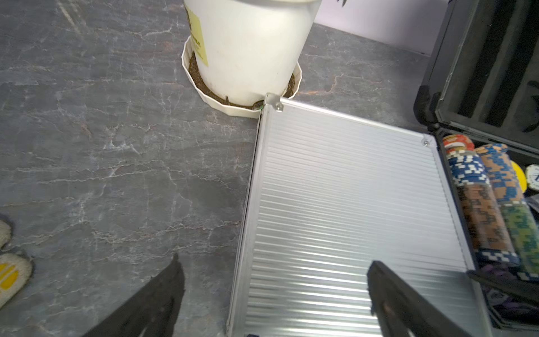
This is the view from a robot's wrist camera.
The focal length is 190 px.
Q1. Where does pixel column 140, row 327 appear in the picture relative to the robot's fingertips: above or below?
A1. below

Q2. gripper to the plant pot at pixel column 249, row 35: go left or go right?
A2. left

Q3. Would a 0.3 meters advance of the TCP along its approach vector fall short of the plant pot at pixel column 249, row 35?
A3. no

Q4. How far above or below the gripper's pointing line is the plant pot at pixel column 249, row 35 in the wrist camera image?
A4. up: 0.109 meters

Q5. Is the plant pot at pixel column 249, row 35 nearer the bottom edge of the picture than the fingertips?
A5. no

